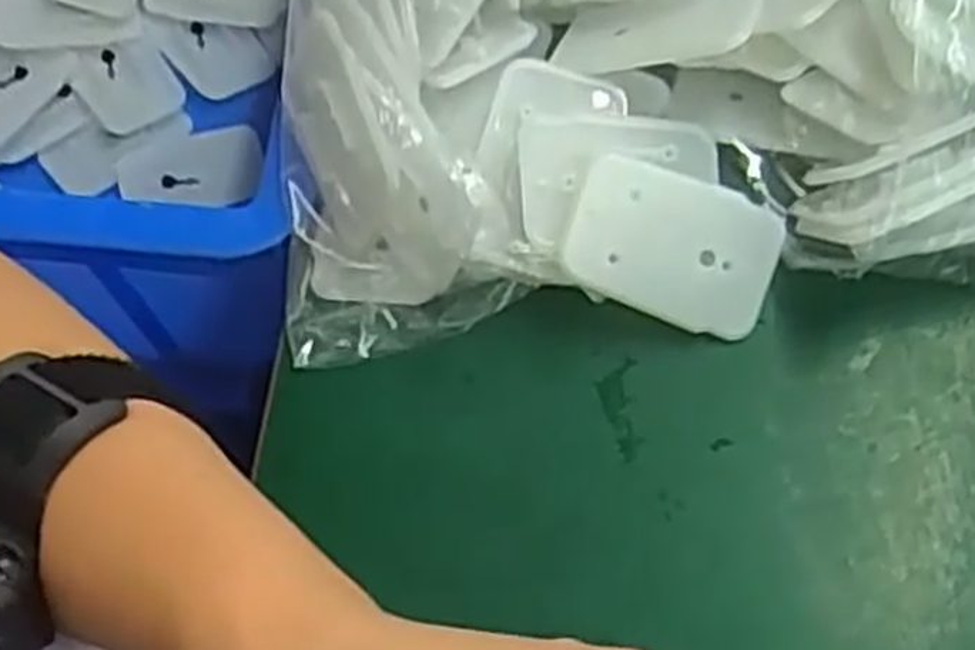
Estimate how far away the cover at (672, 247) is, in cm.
35.0
